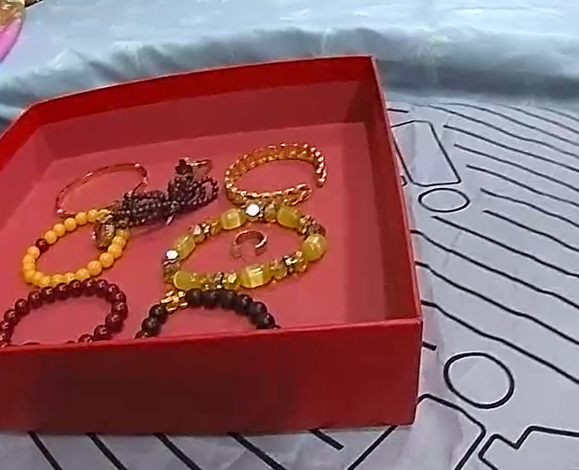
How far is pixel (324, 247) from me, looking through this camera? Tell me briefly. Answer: About 0.256 m.
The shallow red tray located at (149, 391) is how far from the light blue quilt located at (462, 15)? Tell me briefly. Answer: About 0.440 m, straight-line.
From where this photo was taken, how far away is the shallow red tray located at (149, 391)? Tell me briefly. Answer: I'd estimate 0.171 m.
